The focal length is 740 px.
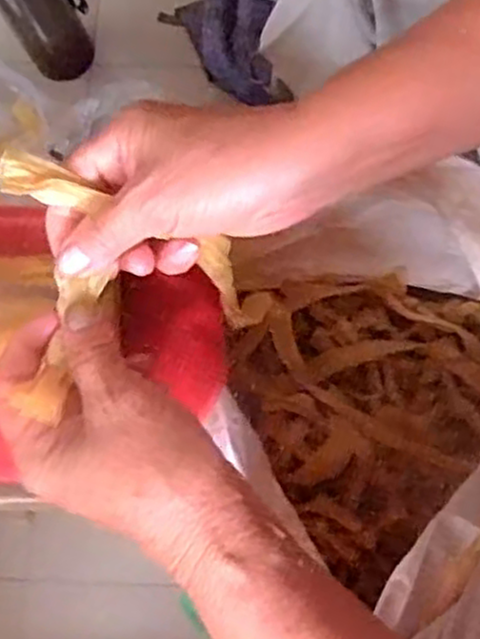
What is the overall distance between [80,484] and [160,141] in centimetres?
14.2

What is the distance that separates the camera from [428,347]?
2.189 ft

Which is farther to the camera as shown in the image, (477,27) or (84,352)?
(84,352)

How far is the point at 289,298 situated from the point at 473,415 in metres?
0.199

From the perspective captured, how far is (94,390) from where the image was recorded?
308 millimetres

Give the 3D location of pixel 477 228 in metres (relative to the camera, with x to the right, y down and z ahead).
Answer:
(0.181, -0.069, 0.547)

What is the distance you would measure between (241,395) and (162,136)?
331mm

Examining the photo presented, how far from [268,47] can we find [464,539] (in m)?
0.438

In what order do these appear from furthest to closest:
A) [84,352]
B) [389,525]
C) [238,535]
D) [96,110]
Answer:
[96,110] → [389,525] → [84,352] → [238,535]

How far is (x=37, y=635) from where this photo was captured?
827 mm

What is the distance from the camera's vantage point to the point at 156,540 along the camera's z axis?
29.0 centimetres

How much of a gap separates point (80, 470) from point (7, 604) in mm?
595

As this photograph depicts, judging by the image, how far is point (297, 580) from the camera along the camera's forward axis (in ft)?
0.943

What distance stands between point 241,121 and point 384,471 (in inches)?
17.78

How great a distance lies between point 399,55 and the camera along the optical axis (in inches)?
11.57

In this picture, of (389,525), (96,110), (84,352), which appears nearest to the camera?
(84,352)

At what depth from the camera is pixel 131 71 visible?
0.950m

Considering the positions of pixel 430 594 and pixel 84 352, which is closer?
pixel 84 352

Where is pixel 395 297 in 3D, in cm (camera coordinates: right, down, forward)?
(14.6, -2.1, 68.3)

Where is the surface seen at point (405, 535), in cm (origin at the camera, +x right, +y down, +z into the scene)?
(15.0, 19.6, 66.3)

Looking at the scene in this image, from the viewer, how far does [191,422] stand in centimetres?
30.7

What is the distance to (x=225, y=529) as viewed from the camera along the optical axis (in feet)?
0.929

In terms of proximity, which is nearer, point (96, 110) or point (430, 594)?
point (430, 594)
